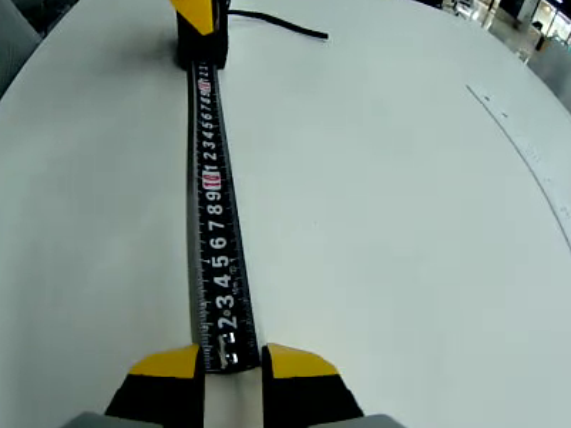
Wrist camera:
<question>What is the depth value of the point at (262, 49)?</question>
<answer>about 28.2 centimetres</answer>
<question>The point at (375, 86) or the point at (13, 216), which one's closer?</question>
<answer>the point at (13, 216)</answer>
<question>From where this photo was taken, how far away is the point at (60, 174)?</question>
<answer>about 16.0 centimetres</answer>
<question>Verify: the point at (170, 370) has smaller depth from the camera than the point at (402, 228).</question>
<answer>yes</answer>
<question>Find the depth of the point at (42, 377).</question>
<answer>about 9.7 centimetres</answer>
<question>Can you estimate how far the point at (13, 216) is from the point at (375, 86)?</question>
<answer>about 33.2 centimetres</answer>
